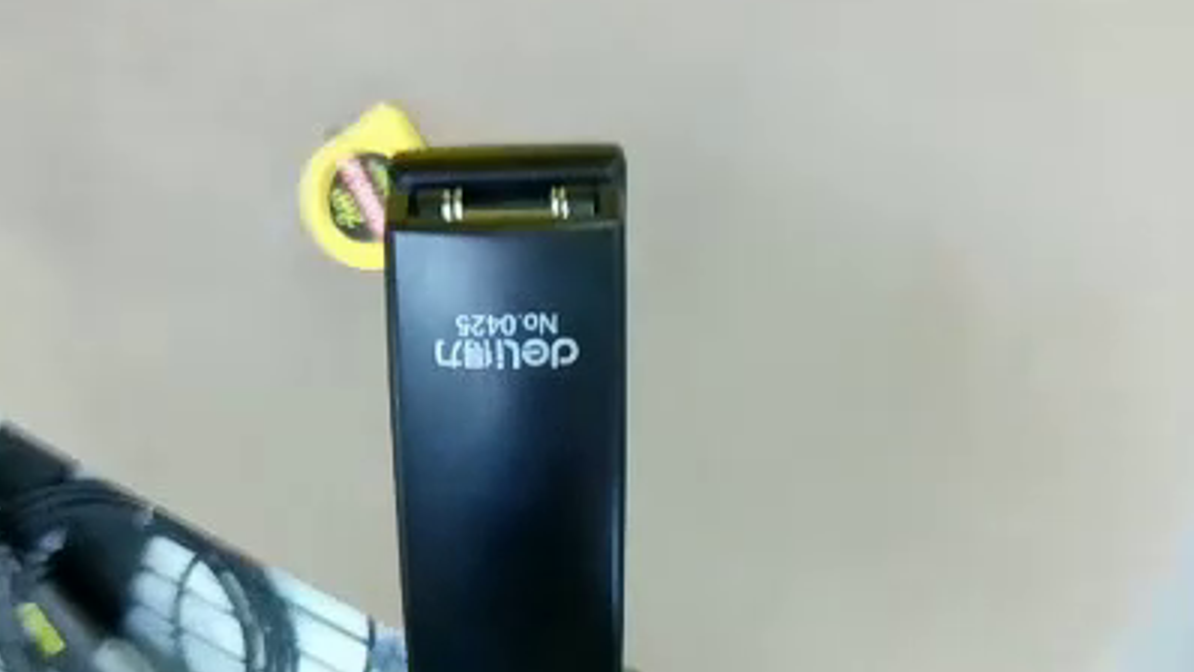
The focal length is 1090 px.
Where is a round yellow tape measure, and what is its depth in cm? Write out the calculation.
Position in the image: (346, 175)
Edges: (330, 256), (382, 103)
Span in pixels = sqrt((382 - 330)^2 + (256 - 103)^2) = 162 px
True span ≈ 6.8 cm
Distance = focal length * true span / span in pixels = 1090 * 6.8 / 162 = 45.8 cm
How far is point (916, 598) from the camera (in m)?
0.48
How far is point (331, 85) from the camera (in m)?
0.46
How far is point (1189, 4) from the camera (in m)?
0.39
